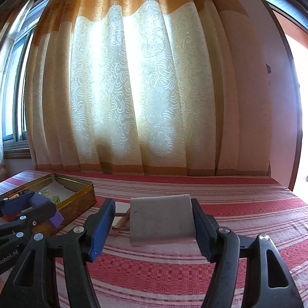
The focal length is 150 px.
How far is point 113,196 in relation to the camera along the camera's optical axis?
359 mm

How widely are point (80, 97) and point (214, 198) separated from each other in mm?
532

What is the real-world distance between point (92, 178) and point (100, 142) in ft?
0.452

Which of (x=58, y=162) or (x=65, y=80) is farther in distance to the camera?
(x=58, y=162)

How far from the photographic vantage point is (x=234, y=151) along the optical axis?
45.2cm

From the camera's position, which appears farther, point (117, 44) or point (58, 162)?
point (58, 162)

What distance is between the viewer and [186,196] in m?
0.104

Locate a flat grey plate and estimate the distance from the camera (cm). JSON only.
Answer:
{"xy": [161, 219], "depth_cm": 9.4}

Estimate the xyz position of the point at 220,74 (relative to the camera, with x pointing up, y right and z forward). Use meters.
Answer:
(0.261, 0.216, 0.386)

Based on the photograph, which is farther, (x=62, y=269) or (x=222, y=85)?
(x=222, y=85)

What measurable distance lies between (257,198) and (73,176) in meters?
0.623

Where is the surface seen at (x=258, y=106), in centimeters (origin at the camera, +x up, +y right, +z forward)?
(17.3, 36.8, 39.6)

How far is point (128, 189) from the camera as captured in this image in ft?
1.321

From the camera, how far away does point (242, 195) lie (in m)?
0.340

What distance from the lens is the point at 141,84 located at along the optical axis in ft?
1.467

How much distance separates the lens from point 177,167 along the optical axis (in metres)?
0.494

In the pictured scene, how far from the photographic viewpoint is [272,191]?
342mm

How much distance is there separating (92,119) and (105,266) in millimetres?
493
